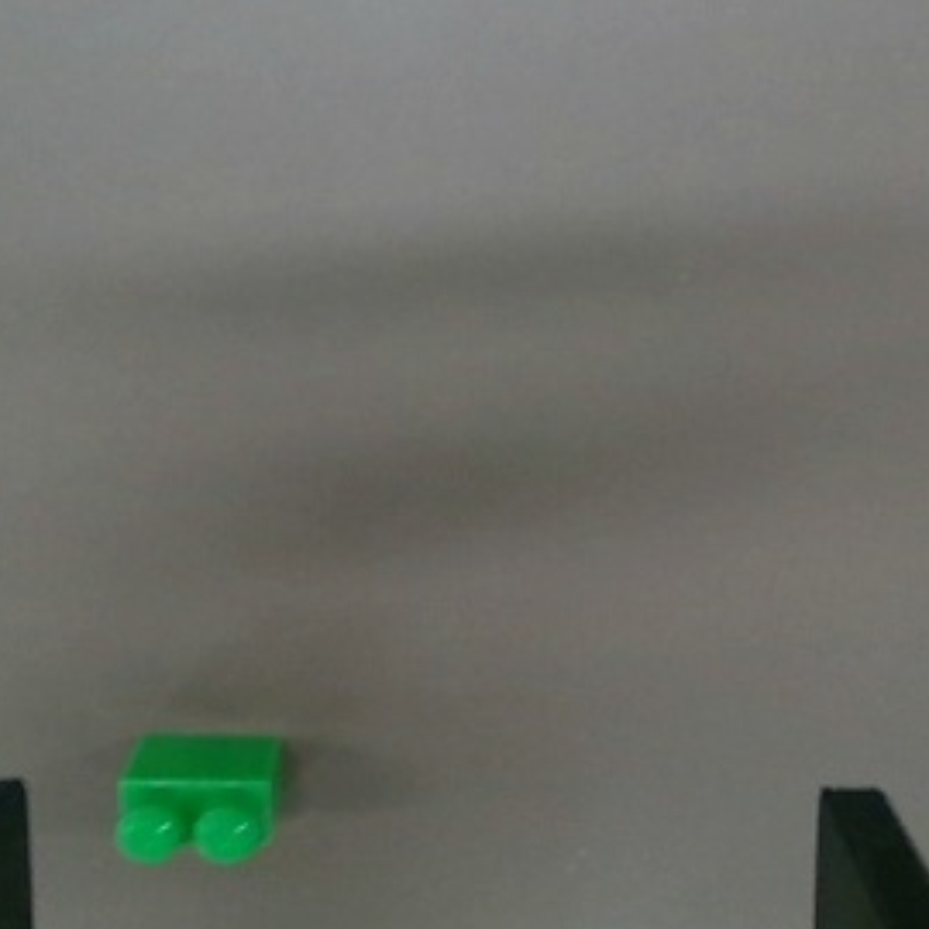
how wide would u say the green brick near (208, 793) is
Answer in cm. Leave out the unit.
6.5
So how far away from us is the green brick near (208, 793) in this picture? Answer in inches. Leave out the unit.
22.0
